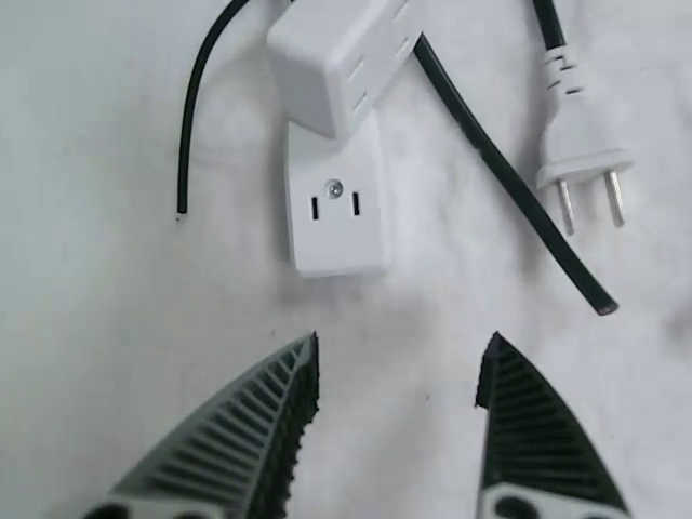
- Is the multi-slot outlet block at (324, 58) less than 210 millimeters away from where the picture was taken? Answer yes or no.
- yes
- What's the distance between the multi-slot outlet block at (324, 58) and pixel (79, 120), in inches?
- Close to 5.0 inches.
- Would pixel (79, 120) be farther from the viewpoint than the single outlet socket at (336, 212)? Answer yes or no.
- yes
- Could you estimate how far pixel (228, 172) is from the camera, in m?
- I'd estimate 0.170 meters.
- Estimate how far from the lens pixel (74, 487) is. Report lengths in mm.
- Looks like 182 millimeters.
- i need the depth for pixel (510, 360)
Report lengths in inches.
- I'd say 4.4 inches.
